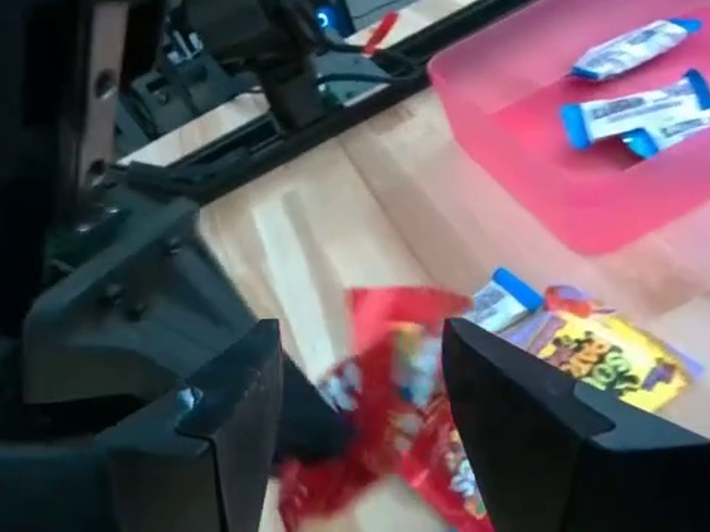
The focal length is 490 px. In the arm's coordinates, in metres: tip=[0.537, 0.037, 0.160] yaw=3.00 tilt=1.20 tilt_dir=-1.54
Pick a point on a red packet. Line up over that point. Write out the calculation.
Red packet: at (436, 465)
Where the gripper would land: (387, 366)
Error right in the image ≈ -0.017 m, after correcting for the viewing angle (in raw pixels, the point is right of the landing spot)
Error up in the image ≈ 0.033 m, after correcting for the viewing angle (in raw pixels, the point is below the landing spot)
Image right, in the arm's axes = (cos(yaw), sin(yaw)) = (cos(3.00), sin(3.00)) = (-0.990, 0.141)
Image up, in the arm's axes = (-sin(yaw), cos(yaw)) = (-0.141, -0.990)
Move = error right · image right + error up · image up = -0.017 · (-0.990, 0.141) + 0.033 · (-0.141, -0.990) = (0.012, -0.035) m
Target = tip + move = (0.537, 0.037) + (0.012, -0.035) = (0.549, 0.002) m
Distance to move = √(0.012² + (-0.035)²) = 0.037 m
Lined up already (within 0.02 m)? 0.037 ≥ 0.02, so no
